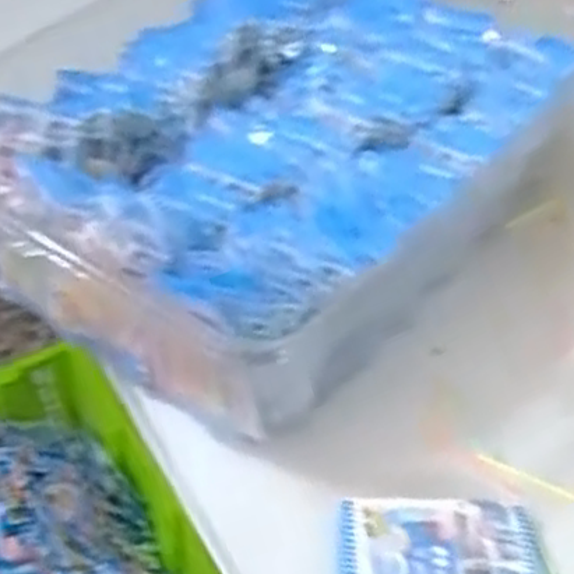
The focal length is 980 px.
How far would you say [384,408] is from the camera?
0.638m

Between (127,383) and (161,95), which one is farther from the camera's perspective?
(161,95)

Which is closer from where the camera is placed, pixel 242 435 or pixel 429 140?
pixel 242 435

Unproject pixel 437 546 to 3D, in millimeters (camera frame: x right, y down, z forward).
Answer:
(84, 144, 539)

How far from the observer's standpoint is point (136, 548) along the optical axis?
1179mm

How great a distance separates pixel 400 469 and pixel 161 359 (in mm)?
165

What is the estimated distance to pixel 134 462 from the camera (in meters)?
1.224

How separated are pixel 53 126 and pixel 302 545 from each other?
31.9cm

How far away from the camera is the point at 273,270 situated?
56.0 centimetres

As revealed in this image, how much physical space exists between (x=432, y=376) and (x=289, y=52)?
0.285 m

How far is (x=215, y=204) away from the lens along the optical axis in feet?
2.084

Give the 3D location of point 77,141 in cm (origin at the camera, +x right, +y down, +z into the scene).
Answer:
(-14.1, -9.7, 66.5)

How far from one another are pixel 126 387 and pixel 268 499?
119 millimetres

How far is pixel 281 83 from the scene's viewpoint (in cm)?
76.3

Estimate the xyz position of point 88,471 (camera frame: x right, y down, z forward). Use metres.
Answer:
(-0.254, 0.236, 1.234)

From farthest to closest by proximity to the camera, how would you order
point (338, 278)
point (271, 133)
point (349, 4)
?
1. point (349, 4)
2. point (271, 133)
3. point (338, 278)

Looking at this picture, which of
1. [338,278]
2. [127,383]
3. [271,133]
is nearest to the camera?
[338,278]

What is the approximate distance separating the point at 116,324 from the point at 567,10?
0.404 metres

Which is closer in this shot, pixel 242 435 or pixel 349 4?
pixel 242 435

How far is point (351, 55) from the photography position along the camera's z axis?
0.772m

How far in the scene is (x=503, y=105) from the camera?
0.726 meters

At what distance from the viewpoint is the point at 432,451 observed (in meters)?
0.624

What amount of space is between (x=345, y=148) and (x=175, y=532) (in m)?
0.687
